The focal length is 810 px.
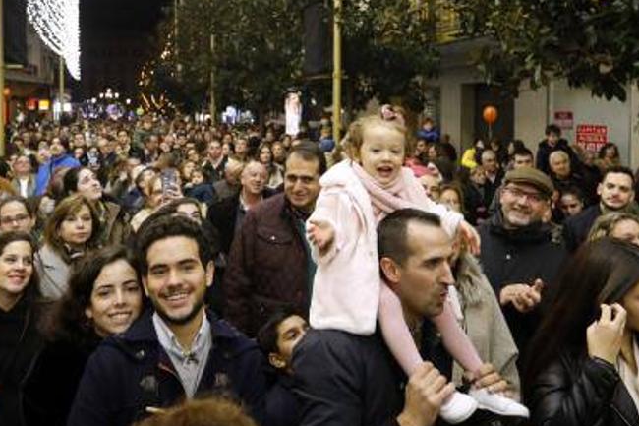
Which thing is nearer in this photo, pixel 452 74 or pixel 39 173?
pixel 39 173

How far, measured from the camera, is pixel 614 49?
6436 millimetres

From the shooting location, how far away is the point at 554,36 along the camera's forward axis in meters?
6.75

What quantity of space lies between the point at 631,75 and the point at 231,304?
3.58 m

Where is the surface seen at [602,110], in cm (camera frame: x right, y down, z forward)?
(561, -205, 1612)

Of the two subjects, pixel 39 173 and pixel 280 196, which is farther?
pixel 39 173

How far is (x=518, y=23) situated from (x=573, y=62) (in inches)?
42.2

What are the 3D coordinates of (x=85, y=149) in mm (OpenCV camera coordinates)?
(-6086, -1666, 20726)

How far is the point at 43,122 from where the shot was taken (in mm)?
51207

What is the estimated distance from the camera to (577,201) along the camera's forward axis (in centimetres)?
735

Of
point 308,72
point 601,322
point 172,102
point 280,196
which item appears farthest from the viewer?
point 172,102

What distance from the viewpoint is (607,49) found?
6570mm

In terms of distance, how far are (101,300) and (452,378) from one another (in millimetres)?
1450

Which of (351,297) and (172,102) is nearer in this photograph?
(351,297)

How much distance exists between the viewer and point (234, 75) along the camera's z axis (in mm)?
23183

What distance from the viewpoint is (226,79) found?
24295 mm

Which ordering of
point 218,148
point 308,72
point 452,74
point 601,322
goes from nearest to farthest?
point 601,322 → point 308,72 → point 218,148 → point 452,74

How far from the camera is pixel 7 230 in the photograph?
14.7 feet

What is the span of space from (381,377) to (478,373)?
0.40 m

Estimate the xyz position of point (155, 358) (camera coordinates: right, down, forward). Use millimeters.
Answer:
(-558, 489, 2792)

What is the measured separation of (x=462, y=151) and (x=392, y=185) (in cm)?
1972

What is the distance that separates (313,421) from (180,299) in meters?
0.70

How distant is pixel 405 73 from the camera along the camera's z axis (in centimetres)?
1687
